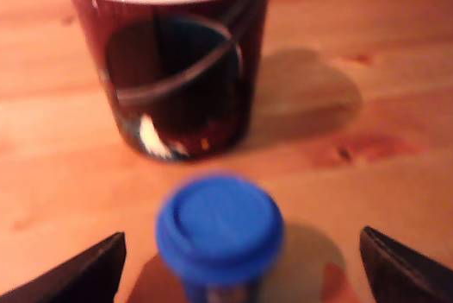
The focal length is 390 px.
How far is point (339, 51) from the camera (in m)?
0.264
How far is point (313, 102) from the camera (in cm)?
22.1
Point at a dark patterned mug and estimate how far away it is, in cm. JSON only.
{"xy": [171, 14], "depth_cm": 12.9}
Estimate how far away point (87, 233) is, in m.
0.155
